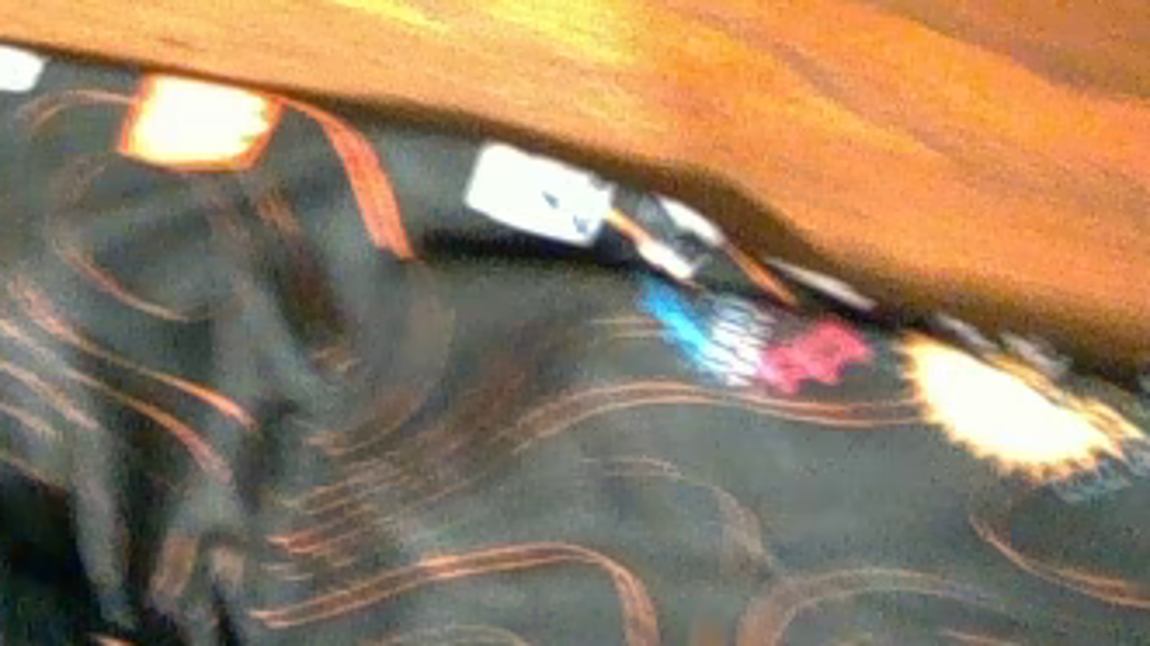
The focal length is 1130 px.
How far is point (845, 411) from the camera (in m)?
0.210
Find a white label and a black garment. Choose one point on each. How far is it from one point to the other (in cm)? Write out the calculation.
White label: pixel (543, 196), depth ≈ 23.0 cm
Black garment: pixel (449, 571), depth ≈ 23.0 cm
Difference across the image ≈ 7.9 cm
Depth difference = 23.0 − 23.0 = 0.0 cm
Distance = √(difference across the image² + depth difference²) = √(7.9² + 0.0²) = 7.9 cm
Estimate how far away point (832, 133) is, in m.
0.226
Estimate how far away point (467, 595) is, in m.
0.229
